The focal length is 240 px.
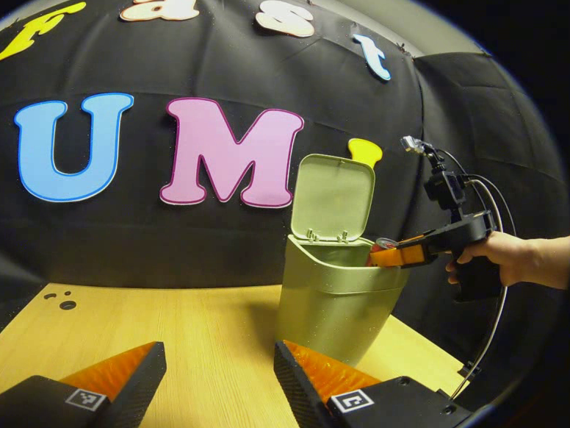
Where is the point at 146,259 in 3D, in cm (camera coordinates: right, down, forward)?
(-36.8, 13.5, 54.0)

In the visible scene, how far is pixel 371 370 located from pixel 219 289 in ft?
1.73

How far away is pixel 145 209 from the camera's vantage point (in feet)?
1.61

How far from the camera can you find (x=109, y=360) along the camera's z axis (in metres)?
0.07

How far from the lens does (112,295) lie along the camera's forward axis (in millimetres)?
509

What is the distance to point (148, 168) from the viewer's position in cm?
46.3

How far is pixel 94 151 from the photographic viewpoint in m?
0.38

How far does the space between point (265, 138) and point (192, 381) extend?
0.63 m

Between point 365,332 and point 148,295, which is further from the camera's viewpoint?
point 148,295

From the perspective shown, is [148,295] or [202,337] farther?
[148,295]

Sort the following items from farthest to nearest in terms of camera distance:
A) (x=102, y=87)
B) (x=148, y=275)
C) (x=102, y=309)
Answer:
(x=148, y=275) > (x=102, y=309) > (x=102, y=87)

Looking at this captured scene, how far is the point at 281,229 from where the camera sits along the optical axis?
0.68m

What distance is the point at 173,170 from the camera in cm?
48.9

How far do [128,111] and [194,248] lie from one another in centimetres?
43.7

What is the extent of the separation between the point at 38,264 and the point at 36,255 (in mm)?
38

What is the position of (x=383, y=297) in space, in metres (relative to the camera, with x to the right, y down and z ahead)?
(0.177, 0.149, 0.356)

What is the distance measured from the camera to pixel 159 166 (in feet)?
1.55
